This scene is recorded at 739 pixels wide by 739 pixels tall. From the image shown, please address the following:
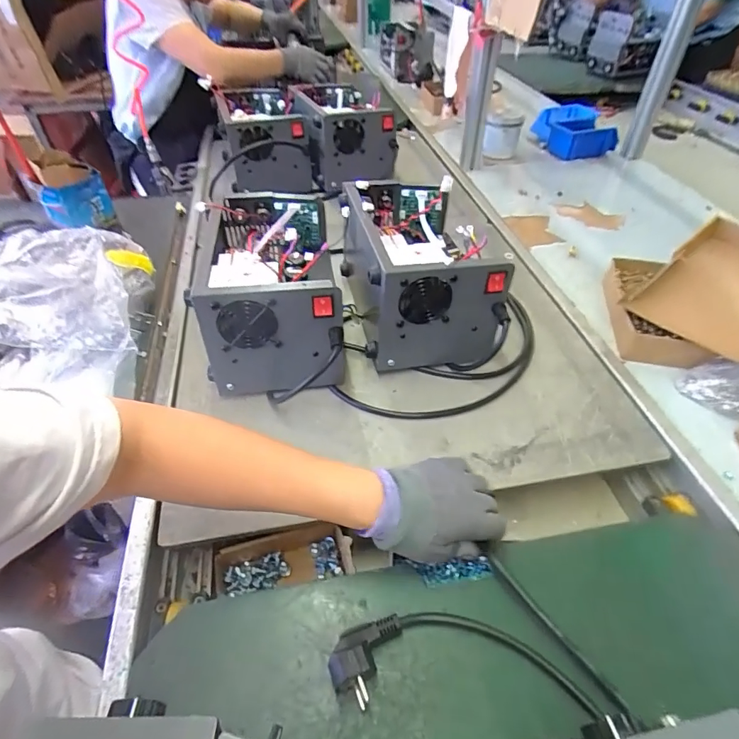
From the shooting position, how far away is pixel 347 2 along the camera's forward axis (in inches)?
90.81

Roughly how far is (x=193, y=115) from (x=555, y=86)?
4.443 ft

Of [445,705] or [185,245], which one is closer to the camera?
[445,705]

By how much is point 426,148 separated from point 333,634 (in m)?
1.122

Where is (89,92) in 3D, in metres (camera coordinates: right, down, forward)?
(-0.922, -0.912, 1.506)

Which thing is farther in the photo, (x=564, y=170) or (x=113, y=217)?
(x=564, y=170)

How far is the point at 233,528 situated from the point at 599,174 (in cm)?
111.0

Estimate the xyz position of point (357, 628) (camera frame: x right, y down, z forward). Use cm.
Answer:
(-1.0, 22.3, 39.3)

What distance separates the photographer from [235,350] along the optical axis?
564 millimetres

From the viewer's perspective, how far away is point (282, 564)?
1.726ft

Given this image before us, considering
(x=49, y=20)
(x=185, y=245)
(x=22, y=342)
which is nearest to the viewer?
(x=22, y=342)

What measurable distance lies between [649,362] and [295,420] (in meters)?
0.515

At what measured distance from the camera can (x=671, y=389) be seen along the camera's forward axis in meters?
0.635

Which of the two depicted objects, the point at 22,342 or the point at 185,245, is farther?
the point at 185,245

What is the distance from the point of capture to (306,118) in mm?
989

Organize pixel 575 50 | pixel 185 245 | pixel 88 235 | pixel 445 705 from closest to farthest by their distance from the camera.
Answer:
pixel 445 705, pixel 88 235, pixel 185 245, pixel 575 50

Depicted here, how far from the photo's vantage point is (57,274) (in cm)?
59.6

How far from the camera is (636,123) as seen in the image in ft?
4.153

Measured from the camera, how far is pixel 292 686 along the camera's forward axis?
380mm

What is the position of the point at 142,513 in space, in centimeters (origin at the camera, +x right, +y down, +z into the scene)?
(-24.5, 15.6, 49.3)

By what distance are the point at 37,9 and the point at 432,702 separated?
210.6 centimetres

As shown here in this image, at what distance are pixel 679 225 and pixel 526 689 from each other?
105.8cm

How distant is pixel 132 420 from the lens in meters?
0.371
